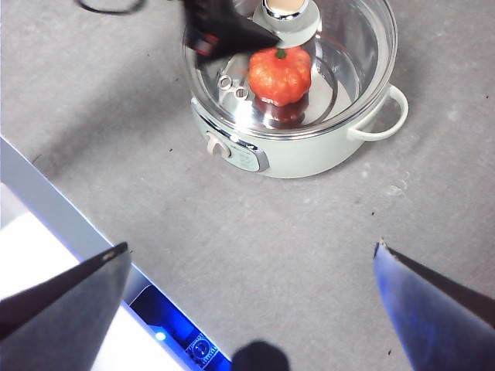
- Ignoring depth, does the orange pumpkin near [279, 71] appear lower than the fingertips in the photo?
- no
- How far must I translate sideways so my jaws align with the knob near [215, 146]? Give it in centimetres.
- left: 4.4 cm
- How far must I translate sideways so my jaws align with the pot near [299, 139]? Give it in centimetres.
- right: 4.8 cm
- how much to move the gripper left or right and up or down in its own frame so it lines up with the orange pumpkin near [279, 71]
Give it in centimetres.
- right: 3.2 cm and up: 4.7 cm
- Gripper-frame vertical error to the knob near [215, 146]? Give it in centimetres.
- down: 3.4 cm
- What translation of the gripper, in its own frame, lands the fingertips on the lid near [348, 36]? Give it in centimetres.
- right: 12.2 cm, up: 8.7 cm and forward: 36.9 cm
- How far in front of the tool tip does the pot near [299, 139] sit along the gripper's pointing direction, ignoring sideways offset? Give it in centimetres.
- 23.8 cm
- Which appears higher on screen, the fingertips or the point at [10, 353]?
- the fingertips
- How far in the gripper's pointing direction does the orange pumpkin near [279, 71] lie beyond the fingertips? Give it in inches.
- 12.7 in
